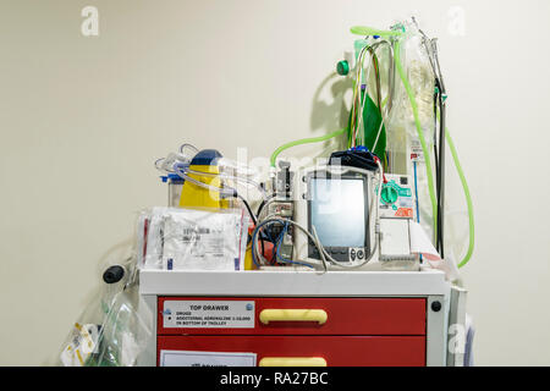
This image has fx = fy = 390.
<question>how far is it the yellow plastic item at pixel (293,315) to the clear plastic packet at pixel (192,238)
Measure in cm. Format: JSON</question>
<answer>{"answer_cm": 24.5}</answer>
<question>i need the depth for the white paper at pixel (205,358)
Measure in cm. Format: JSON</question>
<answer>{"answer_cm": 74.7}</answer>
<question>How far into the scene is the yellow plastic item at pixel (293,315), counting from the camera in cm? Format: JSON</question>
<answer>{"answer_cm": 74.8}</answer>
<question>Tell me whether pixel (384,286) is closer to the camera than pixel (120,214). Format: JSON</question>
<answer>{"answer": true}</answer>
<question>camera to the clear plastic packet at pixel (192,238) distance pls
Measure in cm. Format: JSON</question>
<answer>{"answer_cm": 77.4}</answer>
<question>what's the real distance pixel (120,214) to the white paper at pixel (205,358)
Measure in cm. Format: JSON</question>
<answer>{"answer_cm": 55.4}</answer>
